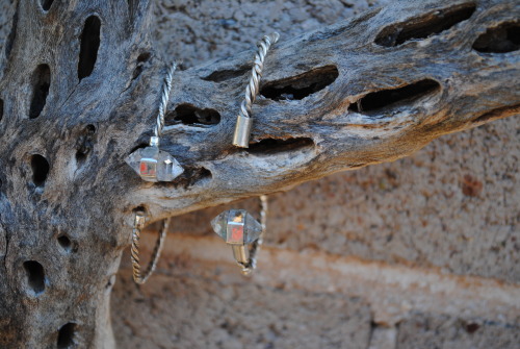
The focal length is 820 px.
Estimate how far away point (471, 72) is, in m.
0.199
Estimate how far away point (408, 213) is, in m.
0.279
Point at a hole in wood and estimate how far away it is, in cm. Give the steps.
Location: (424, 25)
Endpoints: (375, 42), (475, 8)
Size in the image = √((475 - 375)² + (42 - 8)²) = 106 px
Real size ≈ 2.7 cm
Distance = focal length · real size / size in the image = 820 · 2.7 / 106 = 20.9 cm
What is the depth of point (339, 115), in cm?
21.4
